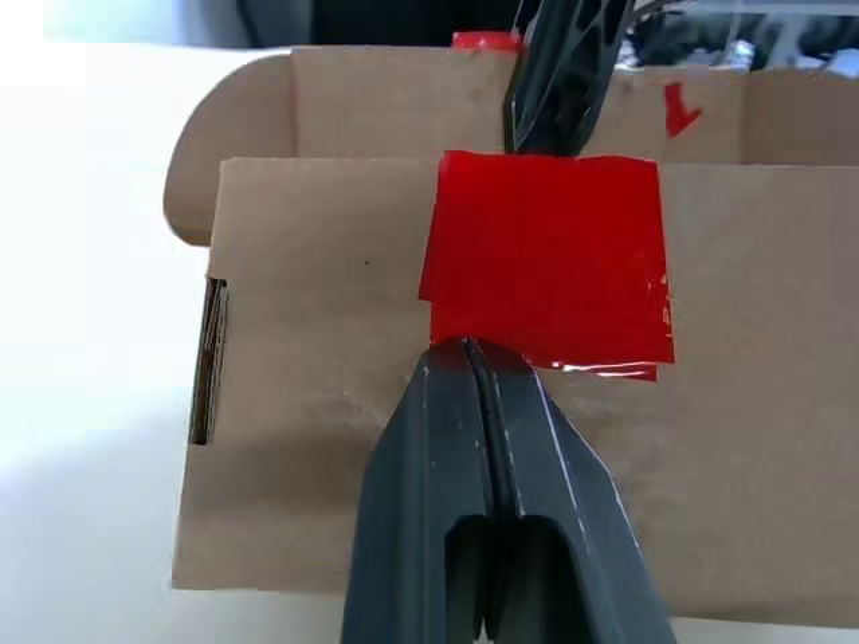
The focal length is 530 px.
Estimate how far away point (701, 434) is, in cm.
9.7
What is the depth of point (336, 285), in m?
0.11
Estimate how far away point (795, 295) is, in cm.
10.3
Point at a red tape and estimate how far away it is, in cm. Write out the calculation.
Position in the image: (544, 262)
Endpoints: (424, 261), (664, 269)
Size in the image = √((664 − 424)² + (269 − 261)²) = 240 px
Physical size ≈ 4.8 cm
Distance from the camera = focal length × physical size / size in the image = 530 × 4.8 / 240 = 10.6 cm
